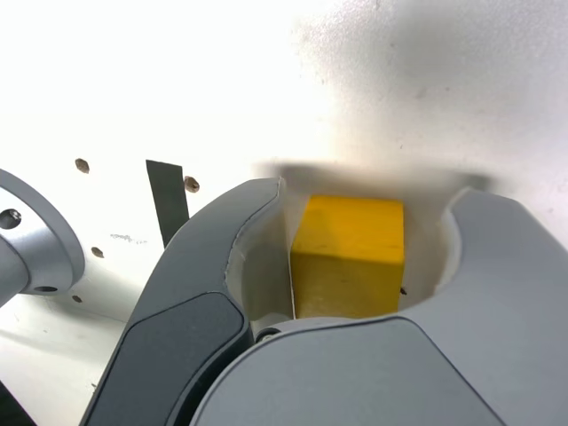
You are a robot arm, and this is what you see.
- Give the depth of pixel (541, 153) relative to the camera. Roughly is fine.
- Roughly 0.12 metres.
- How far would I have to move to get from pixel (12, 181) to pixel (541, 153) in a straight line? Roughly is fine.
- About 0.26 metres, straight-line.
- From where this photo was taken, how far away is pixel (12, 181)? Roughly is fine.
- 0.20 metres.
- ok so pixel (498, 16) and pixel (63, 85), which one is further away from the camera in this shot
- It would be pixel (63, 85).
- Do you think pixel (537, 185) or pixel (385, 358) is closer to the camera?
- That would be pixel (385, 358).
